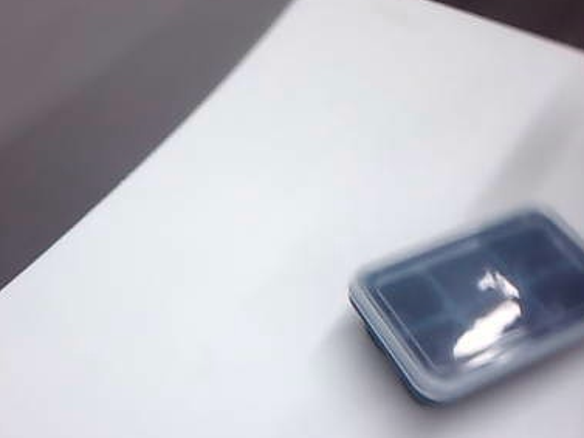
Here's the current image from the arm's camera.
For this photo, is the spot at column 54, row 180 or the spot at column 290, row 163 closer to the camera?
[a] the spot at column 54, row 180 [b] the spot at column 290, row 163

[b]

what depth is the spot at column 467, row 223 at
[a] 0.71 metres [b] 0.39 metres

[b]

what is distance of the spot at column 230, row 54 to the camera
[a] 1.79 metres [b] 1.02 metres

[b]

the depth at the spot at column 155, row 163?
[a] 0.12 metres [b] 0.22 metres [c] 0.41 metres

[c]

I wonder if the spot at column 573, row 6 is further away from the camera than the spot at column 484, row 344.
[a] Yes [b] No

[a]

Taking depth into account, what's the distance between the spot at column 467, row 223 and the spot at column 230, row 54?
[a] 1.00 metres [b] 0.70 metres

[b]

